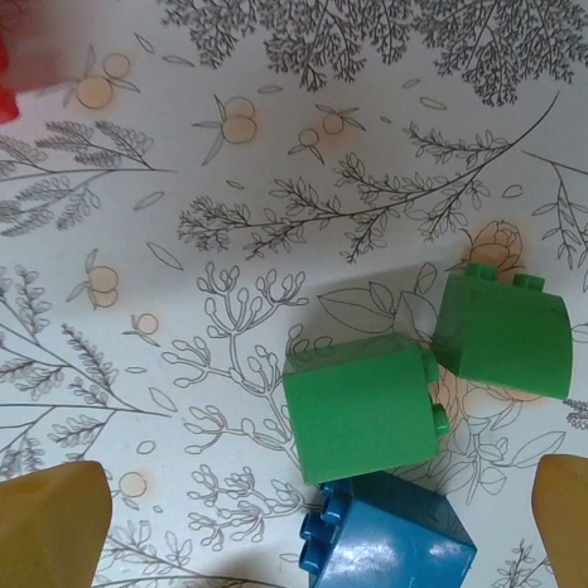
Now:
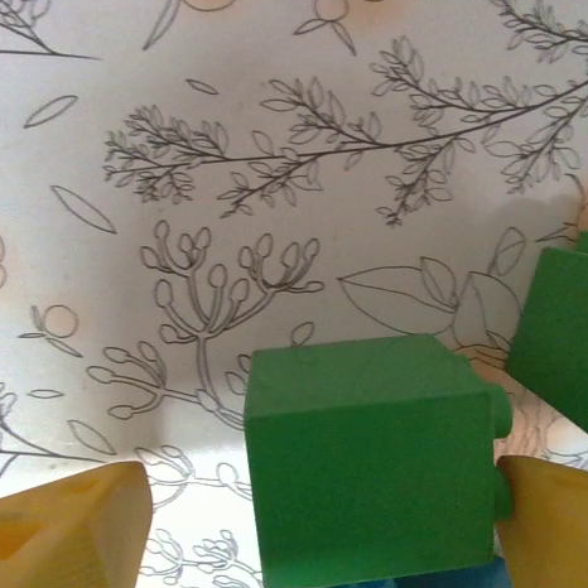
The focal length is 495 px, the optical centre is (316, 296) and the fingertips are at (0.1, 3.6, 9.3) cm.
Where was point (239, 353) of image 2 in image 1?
[256, 344]
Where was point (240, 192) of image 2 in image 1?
[256, 244]
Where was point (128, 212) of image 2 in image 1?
[190, 257]
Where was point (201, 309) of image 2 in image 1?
[232, 316]
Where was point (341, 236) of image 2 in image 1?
[318, 270]
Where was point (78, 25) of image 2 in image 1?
[167, 154]
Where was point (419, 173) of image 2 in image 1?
[365, 230]
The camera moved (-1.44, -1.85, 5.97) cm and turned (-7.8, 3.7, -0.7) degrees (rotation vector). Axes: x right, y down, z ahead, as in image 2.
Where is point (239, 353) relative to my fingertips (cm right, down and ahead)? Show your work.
Match in image 1: (256, 344)
Lens distortion: small
Without the rotation = (256, 344) rotated by (7.8, -3.7, 0.7) degrees = (223, 276)
Parallax in y = 276 - 353 = -77 px
Pixels from centre = 276 - 296 = -20 px
Depth = (focal length * move down - pixels from centre * move ahead) / parallax = (495 * (-1.85) - (-20) * 5.97) / (-77) = (-915.75 - (-119.4)) / (-77) = -796.35 / (-77) = 10.3 cm
Right of the camera = (x - centre x) * depth / focal length = (239 - 316) * 10.3 / 495 = -1.6 cm
Down from the camera = (y - centre y) * depth / focal length = (353 - 296) * 10.3 / 495 = 1.2 cm
From the fingertips = (right, down, depth) - fingertips = (-1.6, 1.2, 10.3) - (0.1, 3.6, 9.3) = (-1.7, -2.4, 1.0) cm
Between the fingers? no
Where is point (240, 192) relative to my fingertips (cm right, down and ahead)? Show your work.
Match in image 1: (256, 244)
Lens distortion: small
Without the rotation = (256, 244) rotated by (7.8, -3.7, 0.7) degrees = (222, 173)
Parallax in y = 173 - 192 = -19 px
Pixels from centre = 173 - 296 = -123 px
Depth = (focal length * move down - pixels from centre * move ahead) / parallax = (495 * (-1.85) - (-123) * 5.97) / (-19) = (-915.75 - (-734.31)) / (-19) = -181.44 / (-19) = 9.5 cm
Right of the camera = (x - centre x) * depth / focal length = (240 - 316) * 9.5 / 495 = -1.5 cm
Down from the camera = (y - centre y) * depth / focal length = (192 - 296) * 9.5 / 495 = -2.0 cm
From the fingertips = (right, down, depth) - fingertips = (-1.5, -2.0, 9.5) - (0.1, 3.6, 9.3) = (-1.6, -5.6, 0.2) cm
Between the fingers? no
